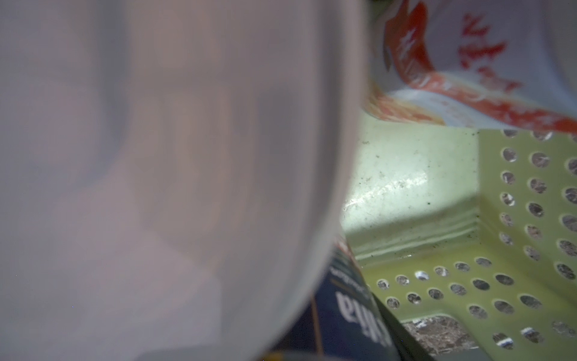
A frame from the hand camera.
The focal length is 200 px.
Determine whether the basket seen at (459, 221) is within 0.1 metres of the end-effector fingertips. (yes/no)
No.

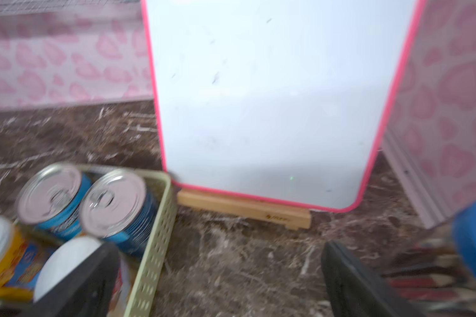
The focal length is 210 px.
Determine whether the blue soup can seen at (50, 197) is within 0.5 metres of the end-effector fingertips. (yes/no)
Yes.

